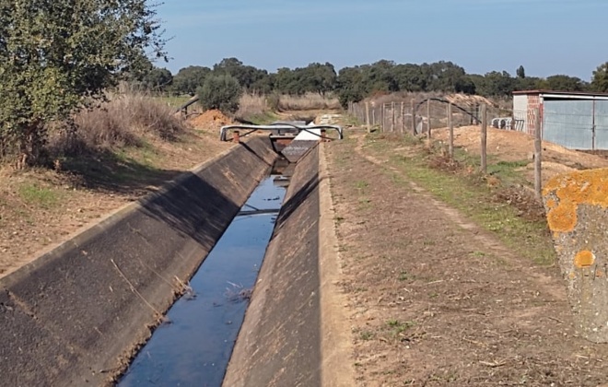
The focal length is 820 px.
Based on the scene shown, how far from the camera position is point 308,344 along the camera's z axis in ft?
29.1

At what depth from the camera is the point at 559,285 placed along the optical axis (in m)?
8.77

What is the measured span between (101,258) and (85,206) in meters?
2.74

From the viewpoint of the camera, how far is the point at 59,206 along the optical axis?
15.4 metres

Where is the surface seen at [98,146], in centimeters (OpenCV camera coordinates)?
(-585, -135, 2330)

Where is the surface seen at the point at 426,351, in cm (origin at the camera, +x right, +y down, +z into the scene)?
(106, 136, 704)

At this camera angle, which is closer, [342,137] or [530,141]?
[530,141]

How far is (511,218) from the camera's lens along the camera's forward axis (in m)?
12.7

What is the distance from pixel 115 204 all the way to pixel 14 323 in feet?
23.7

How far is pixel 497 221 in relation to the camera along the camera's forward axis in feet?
41.8

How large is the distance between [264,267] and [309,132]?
2451 centimetres

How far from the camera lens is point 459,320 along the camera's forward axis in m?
7.85

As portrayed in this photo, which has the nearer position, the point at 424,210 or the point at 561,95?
the point at 424,210

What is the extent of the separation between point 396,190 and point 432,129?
1903 cm

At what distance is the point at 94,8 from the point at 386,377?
11240 millimetres

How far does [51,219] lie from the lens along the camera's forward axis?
46.9 ft

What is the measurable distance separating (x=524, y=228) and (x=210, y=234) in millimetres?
10547

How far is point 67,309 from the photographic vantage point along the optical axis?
1122 centimetres

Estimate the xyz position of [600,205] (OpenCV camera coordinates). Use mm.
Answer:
(2227, 94, 6172)

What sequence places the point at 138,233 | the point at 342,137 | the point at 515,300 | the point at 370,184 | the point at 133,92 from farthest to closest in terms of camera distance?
1. the point at 342,137
2. the point at 133,92
3. the point at 370,184
4. the point at 138,233
5. the point at 515,300

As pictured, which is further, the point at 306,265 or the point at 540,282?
the point at 306,265

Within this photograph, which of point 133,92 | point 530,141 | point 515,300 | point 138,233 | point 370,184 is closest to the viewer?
point 515,300

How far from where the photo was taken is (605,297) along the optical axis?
6.25 metres
